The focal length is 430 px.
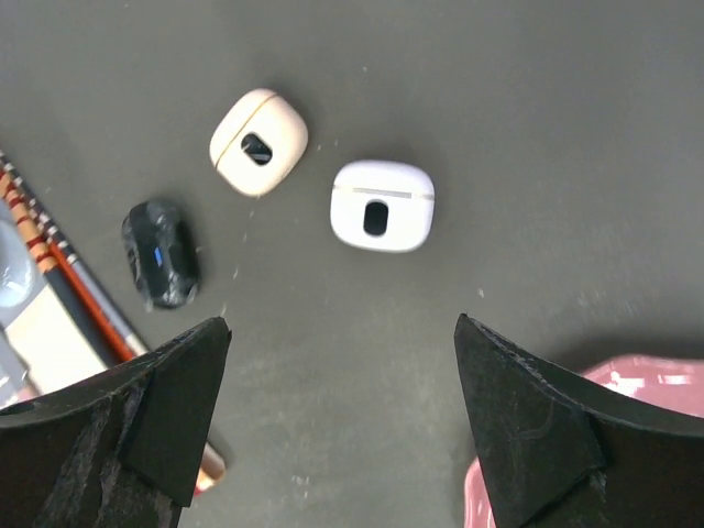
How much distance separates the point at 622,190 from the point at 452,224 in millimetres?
84

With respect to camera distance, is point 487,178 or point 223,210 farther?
point 223,210

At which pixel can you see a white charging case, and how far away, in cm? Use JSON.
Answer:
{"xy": [382, 205], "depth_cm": 21.7}

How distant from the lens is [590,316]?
225mm

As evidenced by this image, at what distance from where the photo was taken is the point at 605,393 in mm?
85

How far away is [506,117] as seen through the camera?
21.9 cm

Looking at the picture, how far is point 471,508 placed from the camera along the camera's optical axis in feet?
0.777

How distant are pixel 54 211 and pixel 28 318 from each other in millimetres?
83

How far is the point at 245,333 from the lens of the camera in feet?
0.898

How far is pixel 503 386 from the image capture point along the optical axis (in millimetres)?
104

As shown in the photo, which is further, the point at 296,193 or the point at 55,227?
the point at 55,227

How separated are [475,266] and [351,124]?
104 mm

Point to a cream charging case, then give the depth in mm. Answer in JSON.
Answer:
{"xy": [257, 141], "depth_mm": 226}

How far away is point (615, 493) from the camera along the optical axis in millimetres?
62

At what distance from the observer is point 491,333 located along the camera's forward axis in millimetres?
123

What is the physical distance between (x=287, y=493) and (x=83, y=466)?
0.249 meters

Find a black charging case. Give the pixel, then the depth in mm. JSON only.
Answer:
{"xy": [161, 253], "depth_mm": 252}

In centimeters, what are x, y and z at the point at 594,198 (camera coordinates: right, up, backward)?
(12.3, 3.5, -21.6)

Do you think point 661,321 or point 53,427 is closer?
point 53,427

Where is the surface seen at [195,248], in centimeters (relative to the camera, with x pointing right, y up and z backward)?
(-9.9, 1.2, -27.2)
